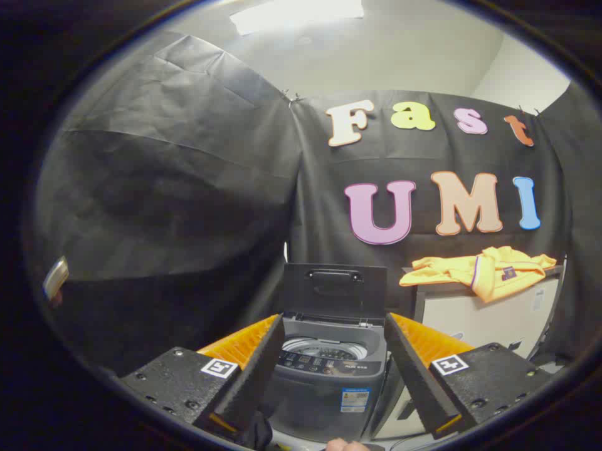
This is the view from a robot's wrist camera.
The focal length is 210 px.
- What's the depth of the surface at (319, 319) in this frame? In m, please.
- About 0.628 meters from the camera.
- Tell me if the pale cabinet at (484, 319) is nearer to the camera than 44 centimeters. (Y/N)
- Y.
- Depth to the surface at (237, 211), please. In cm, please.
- That's 60.8 centimeters.
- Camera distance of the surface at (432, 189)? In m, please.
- Looks like 0.697 meters.
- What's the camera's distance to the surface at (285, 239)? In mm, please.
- It's 870 millimeters away.
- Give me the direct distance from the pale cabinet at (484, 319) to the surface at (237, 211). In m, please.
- I get 0.689 meters.
